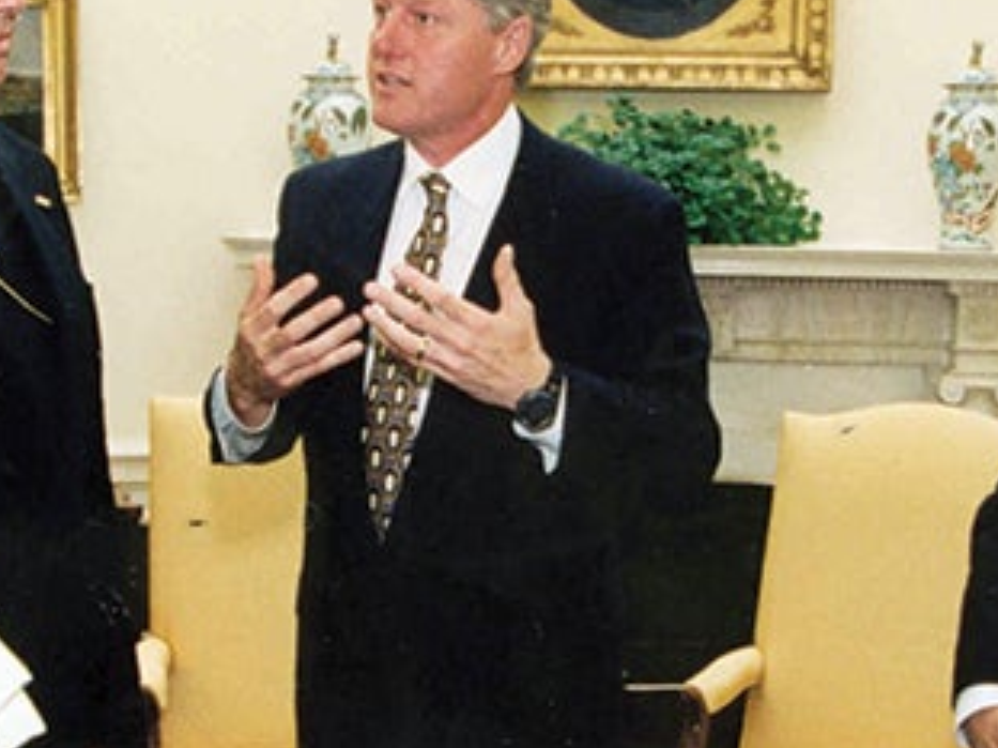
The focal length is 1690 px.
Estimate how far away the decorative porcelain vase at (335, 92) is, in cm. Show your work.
Edges: (330, 34), (329, 159)
Real size ≈ 16.7 cm
Apparent size = √((330 − 329)² + (159 − 34)²) = 125 px
Depth = focal length × real size / apparent size = 1690 × 16.7 / 125 = 225.8 cm
